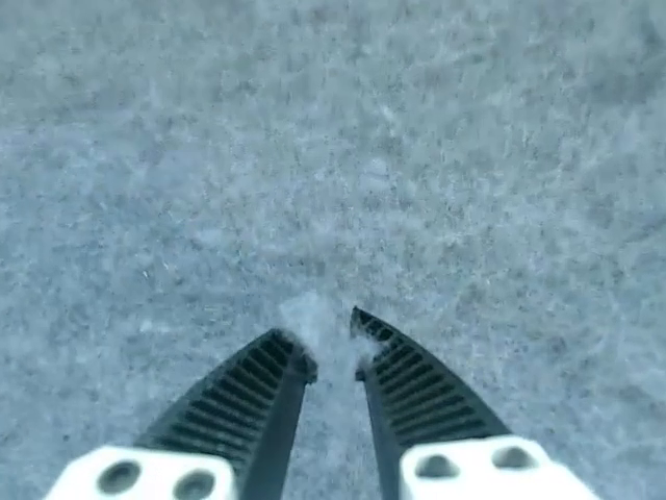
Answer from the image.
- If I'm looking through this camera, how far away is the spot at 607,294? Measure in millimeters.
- ~145 mm.
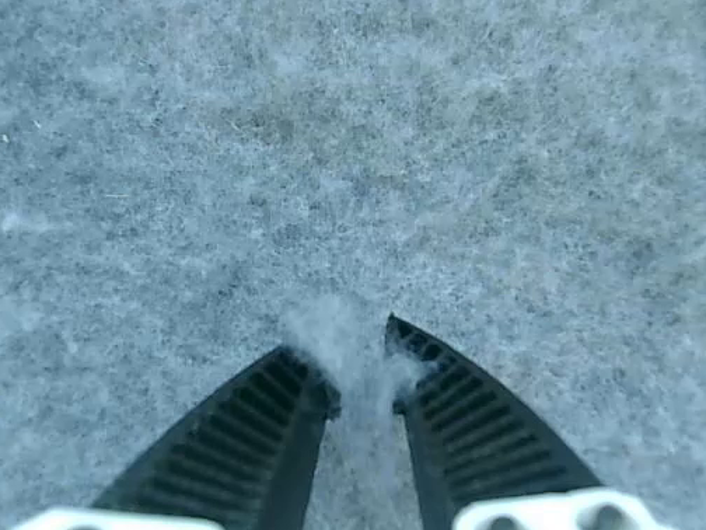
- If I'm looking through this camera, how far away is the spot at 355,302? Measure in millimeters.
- ~135 mm.
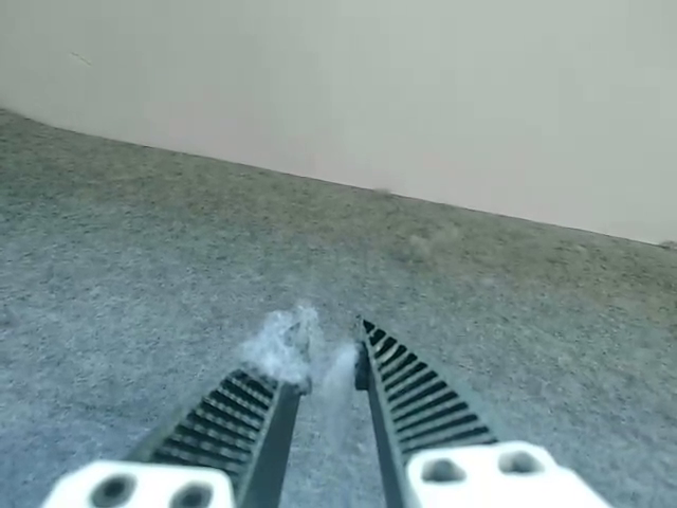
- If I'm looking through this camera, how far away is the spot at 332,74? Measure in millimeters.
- ~406 mm.
